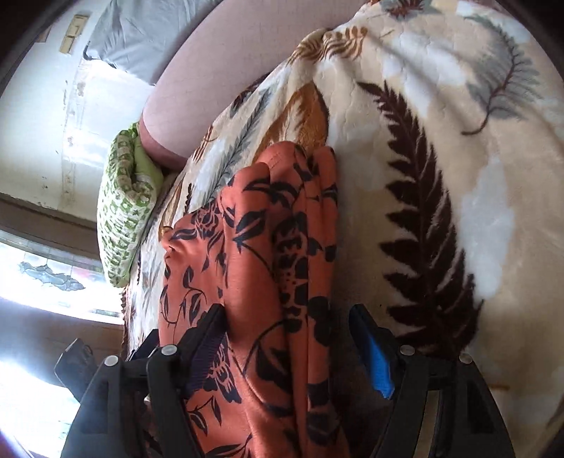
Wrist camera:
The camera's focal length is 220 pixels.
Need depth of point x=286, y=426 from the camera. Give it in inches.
3 inches

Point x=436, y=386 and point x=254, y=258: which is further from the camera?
point x=254, y=258

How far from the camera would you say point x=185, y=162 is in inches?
20 inches

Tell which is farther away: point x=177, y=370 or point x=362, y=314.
point x=362, y=314

